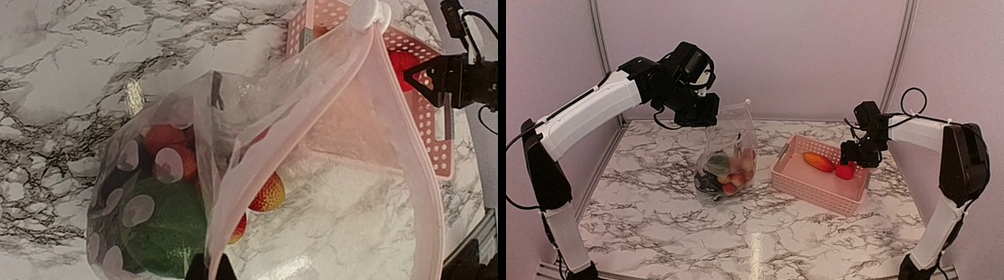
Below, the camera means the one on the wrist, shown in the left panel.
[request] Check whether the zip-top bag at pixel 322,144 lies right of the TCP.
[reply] yes
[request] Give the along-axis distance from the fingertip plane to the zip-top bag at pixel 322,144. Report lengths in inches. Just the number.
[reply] 10.8
